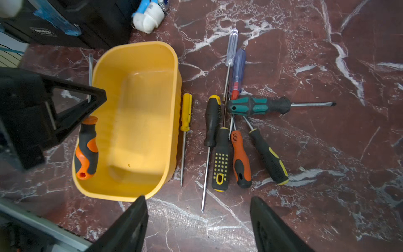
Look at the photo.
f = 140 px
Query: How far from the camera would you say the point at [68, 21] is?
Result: 27 centimeters.
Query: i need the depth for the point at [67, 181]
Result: 29 centimeters.
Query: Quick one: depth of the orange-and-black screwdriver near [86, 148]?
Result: 18 centimeters.
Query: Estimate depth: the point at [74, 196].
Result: 28 centimeters.
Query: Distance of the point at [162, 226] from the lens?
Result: 24 centimeters.
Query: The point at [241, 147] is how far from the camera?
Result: 23 centimeters.
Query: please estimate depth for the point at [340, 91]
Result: 24 centimeters.
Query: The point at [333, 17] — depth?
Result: 27 centimeters.
